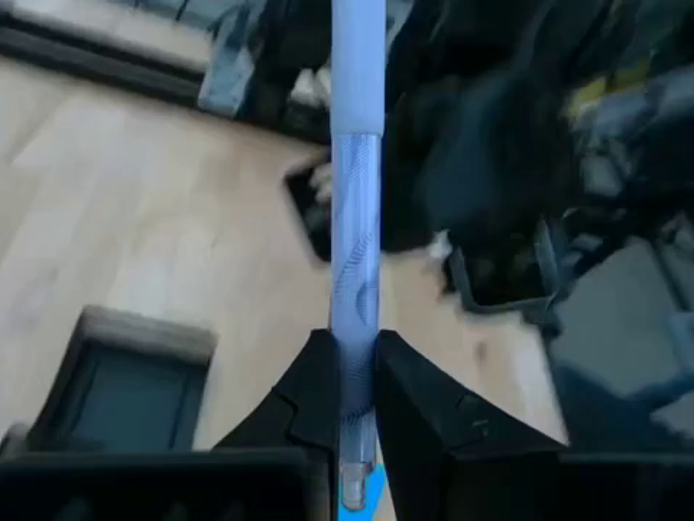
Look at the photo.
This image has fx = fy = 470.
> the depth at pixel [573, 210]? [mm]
That's 180 mm.
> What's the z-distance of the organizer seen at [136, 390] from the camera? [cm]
The camera is 35.8 cm from the organizer seen at [136, 390].
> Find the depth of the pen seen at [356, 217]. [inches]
Roughly 3.8 in.
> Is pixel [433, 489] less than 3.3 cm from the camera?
no
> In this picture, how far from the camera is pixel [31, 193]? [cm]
Somewhere near 42.5 cm.
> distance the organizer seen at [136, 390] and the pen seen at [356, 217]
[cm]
Just about 33.2 cm.
